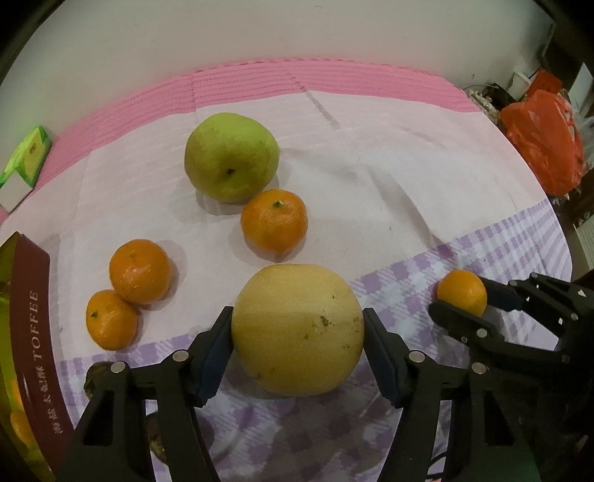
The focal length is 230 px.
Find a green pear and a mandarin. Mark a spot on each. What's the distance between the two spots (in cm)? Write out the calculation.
Green pear: pixel (230, 158), depth: about 11.9 cm
Mandarin: pixel (273, 220), depth: about 12.4 cm
Offset in the image plane: about 4.4 cm
Depth offset = 12.4 - 11.9 = 0.5 cm
Straight-line distance = sqrt(offset in the image plane^2 + depth offset^2) = sqrt(4.4^2 + 0.5^2) = 4.4 cm
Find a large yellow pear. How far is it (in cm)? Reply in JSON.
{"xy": [297, 329], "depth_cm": 8.6}
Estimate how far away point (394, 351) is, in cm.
7.7
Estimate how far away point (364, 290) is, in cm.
14.5
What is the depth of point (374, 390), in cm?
11.6
